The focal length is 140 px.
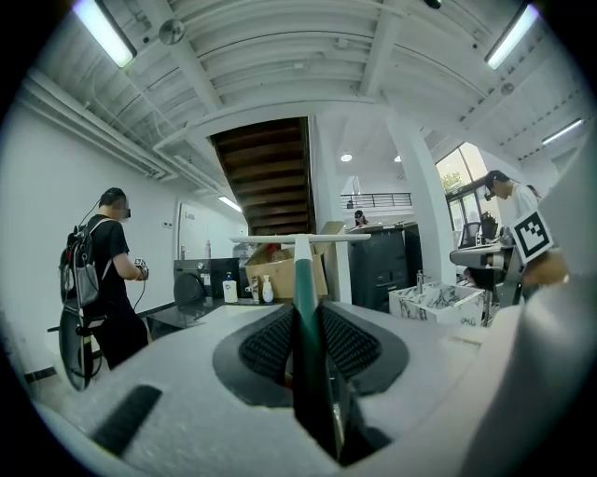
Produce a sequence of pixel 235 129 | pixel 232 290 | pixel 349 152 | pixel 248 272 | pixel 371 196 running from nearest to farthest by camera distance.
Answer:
pixel 232 290 < pixel 248 272 < pixel 235 129 < pixel 349 152 < pixel 371 196

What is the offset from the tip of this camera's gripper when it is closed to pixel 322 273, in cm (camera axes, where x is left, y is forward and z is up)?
(-12.3, 78.4, -19.1)

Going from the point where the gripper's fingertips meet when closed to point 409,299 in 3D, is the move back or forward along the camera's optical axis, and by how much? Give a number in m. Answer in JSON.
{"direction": "forward", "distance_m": 0.650}

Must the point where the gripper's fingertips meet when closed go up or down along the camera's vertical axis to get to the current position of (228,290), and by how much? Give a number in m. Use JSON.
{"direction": "down", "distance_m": 0.301}

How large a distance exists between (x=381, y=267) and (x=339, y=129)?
4173mm

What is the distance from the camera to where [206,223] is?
3.054 m

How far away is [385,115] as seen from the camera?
1.210 meters

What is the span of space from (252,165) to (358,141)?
12.982 feet

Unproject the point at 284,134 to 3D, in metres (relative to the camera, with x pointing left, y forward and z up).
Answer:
(0.236, 1.592, 1.321)

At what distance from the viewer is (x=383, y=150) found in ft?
14.589

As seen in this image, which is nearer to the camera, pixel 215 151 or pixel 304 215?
pixel 215 151

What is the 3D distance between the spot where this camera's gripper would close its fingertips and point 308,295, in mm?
5

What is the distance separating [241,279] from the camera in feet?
4.999

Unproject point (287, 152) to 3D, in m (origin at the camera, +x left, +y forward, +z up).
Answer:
(0.199, 1.771, 1.157)

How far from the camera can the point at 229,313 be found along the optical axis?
67.6cm

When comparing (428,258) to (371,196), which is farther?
(371,196)

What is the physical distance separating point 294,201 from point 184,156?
6.573 ft

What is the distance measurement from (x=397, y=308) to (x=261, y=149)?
2.279m

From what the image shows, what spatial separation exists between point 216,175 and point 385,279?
321.2 centimetres

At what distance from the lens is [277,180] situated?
7.061ft

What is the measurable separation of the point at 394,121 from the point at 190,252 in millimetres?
3962

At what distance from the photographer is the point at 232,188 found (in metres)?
2.081

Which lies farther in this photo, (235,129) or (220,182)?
(220,182)

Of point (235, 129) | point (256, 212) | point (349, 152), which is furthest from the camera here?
point (349, 152)

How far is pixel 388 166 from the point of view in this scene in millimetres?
5347

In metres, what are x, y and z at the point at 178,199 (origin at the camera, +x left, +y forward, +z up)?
(2.440, 2.216, 0.718)

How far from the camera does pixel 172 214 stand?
2.070 meters
